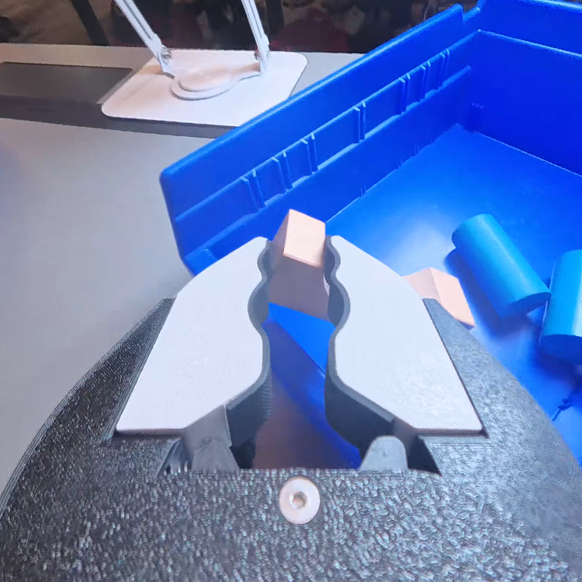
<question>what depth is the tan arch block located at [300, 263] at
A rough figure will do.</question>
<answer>Around 13 centimetres.</answer>
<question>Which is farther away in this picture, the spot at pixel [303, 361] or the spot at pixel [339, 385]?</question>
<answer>The spot at pixel [303, 361].</answer>
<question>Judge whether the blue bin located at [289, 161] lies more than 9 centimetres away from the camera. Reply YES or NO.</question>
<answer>YES.</answer>
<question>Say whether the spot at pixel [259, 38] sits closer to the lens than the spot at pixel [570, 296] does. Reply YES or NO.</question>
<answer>NO.</answer>
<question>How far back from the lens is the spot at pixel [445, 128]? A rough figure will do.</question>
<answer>Around 30 centimetres.</answer>
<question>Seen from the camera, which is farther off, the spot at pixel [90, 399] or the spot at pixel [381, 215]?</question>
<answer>The spot at pixel [381, 215].</answer>
